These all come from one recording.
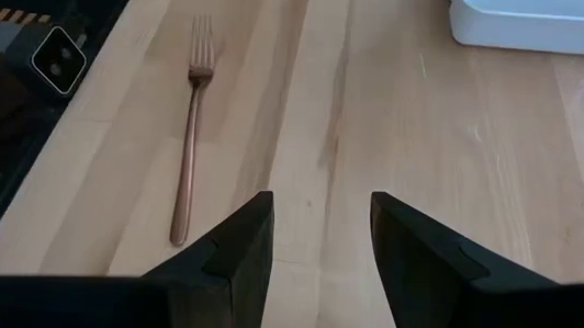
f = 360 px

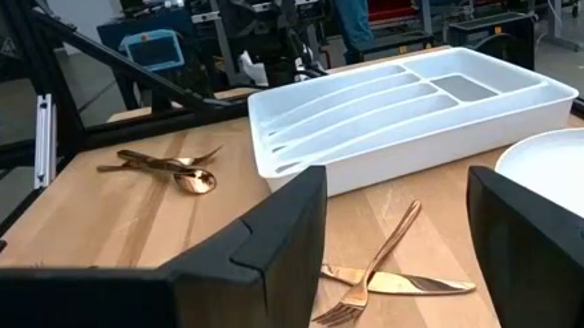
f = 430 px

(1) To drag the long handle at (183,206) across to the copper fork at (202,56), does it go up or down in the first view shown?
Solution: up
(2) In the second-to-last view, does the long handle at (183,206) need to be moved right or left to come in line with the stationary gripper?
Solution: right
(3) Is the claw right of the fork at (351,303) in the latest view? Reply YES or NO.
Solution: YES
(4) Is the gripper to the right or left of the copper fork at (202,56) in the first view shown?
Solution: right
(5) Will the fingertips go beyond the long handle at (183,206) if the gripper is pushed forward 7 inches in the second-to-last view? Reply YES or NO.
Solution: YES
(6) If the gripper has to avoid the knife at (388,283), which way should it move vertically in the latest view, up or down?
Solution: up
